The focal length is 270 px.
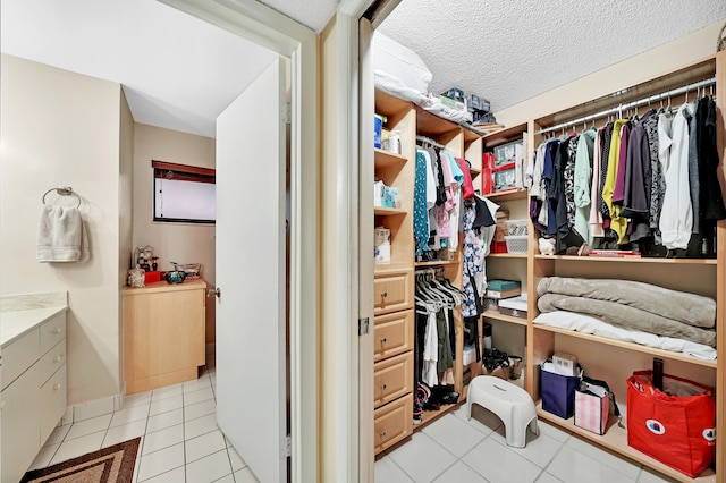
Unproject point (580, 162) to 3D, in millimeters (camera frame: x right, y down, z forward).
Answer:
(1412, -512, 1773)

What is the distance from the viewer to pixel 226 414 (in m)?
1.69

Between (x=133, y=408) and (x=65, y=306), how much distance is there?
35.8 inches

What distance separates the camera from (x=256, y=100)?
1.34 m

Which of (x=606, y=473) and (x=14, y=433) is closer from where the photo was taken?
(x=14, y=433)

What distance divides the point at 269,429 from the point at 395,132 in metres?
1.80

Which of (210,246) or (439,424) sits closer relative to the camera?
(439,424)

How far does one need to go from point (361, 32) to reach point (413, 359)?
1747 millimetres

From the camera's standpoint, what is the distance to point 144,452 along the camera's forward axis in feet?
5.32

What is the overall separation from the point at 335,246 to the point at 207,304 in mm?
2671

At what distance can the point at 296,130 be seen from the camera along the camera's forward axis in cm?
107

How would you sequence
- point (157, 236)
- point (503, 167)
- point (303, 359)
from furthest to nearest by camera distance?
1. point (157, 236)
2. point (503, 167)
3. point (303, 359)

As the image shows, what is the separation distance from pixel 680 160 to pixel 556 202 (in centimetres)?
59

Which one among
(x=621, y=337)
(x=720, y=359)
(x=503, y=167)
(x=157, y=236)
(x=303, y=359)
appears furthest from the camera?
(x=157, y=236)

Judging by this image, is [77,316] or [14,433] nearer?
[14,433]

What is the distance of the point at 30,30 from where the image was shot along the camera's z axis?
1.49m

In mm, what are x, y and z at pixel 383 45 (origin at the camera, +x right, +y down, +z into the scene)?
(122, -1139, 1588)

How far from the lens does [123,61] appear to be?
5.83 feet

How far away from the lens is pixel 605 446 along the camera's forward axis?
166cm

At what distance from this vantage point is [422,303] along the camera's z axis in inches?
72.2

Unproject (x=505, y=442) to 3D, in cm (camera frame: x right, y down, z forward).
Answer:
(90, 128, 173)

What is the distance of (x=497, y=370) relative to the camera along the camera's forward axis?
237 centimetres

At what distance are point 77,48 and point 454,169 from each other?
98.2 inches
